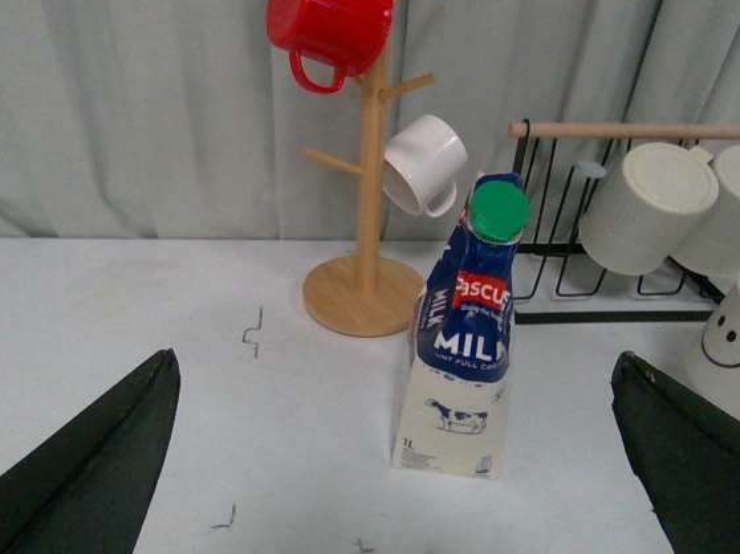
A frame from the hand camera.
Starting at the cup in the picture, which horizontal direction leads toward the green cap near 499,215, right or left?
right

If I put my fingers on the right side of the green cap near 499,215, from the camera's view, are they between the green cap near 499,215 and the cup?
no

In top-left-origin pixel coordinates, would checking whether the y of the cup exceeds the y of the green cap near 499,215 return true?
no

